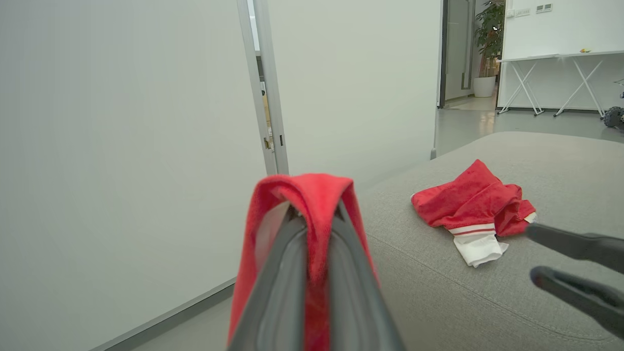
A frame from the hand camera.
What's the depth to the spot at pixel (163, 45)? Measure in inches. 21.9 inches
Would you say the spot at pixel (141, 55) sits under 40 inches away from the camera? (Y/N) Y
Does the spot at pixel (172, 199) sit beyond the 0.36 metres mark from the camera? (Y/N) Y
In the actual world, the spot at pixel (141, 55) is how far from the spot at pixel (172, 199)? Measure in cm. 34.9 centimetres
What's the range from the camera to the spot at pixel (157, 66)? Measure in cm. 55.9 centimetres
